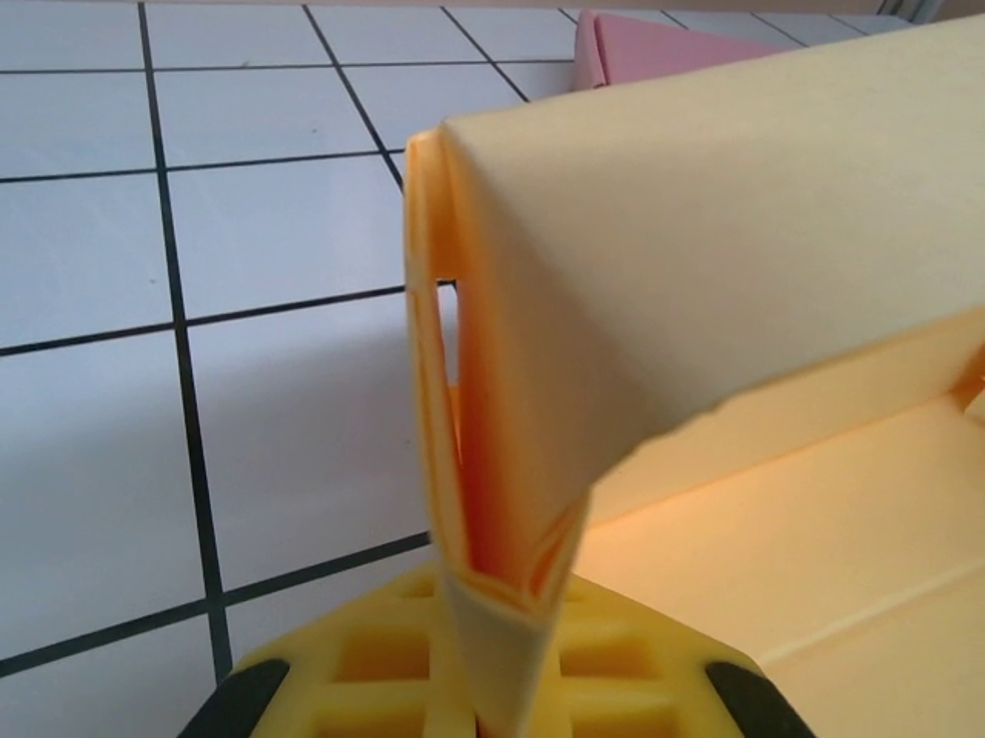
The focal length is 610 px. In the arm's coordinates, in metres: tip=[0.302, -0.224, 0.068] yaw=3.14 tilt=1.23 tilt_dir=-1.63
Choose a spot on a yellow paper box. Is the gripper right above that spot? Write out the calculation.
Yellow paper box: pixel (798, 515)
Going straight down, the gripper lands at: (451, 709)
Offset right in the image ~ 0.083 m
Offset up in the image ~ 0.040 m
Image right, in the arm's axes = (cos(yaw), sin(yaw)) = (cos(3.14), sin(3.14)) = (-1.000, 0.002)
Image up, in the arm's axes = (-sin(yaw), cos(yaw)) = (-0.002, -1.000)
Move = offset right * image right + offset up * image up = 0.083 * (-1.000, 0.002) + 0.040 * (-0.002, -1.000) = (-0.083, -0.040) m
New position = tip + move = (0.302, -0.224) + (-0.083, -0.040) = (0.219, -0.264) m
Distance to move = sqrt((-0.083)**2 + (-0.040)**2) = 0.092 m
Lined up (within 0.02 m)? 0.092 >= 0.02, so no
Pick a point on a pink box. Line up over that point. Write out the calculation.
Pink box: pixel (621, 49)
Going straight down, the gripper lands at: (451, 709)
Offset right in the image ~ 0.071 m
Offset up in the image ~ 0.307 m
Image right, in the arm's axes = (cos(yaw), sin(yaw)) = (cos(3.14), sin(3.14)) = (-1.000, 0.002)
Image up, in the arm's axes = (-sin(yaw), cos(yaw)) = (-0.002, -1.000)
Move = offset right * image right + offset up * image up = 0.071 * (-1.000, 0.002) + 0.307 * (-0.002, -1.000) = (-0.072, -0.307) m
New position = tip + move = (0.302, -0.224) + (-0.072, -0.307) = (0.230, -0.531) m
Distance to move = sqrt((-0.072)**2 + (-0.307)**2) = 0.315 m
Lined up to begin with (within 0.02 m)? 0.315 >= 0.02, so no
